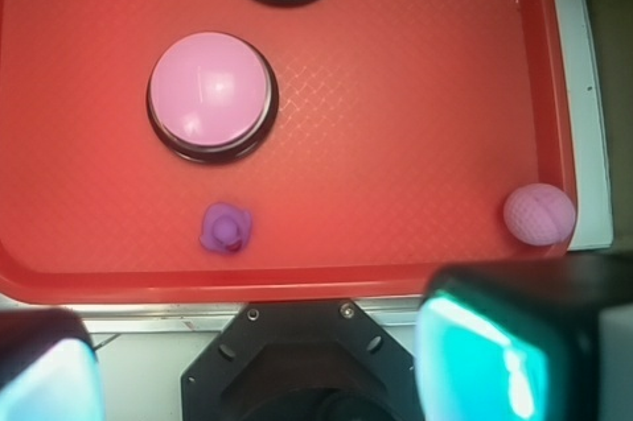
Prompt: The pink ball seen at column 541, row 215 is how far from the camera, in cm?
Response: 27.7

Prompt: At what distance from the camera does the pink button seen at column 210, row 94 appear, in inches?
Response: 10.5

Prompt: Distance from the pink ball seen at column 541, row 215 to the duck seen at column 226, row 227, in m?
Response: 0.205

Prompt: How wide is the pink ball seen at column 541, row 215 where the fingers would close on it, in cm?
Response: 4.5

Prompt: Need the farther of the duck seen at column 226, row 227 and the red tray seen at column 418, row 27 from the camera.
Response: red tray

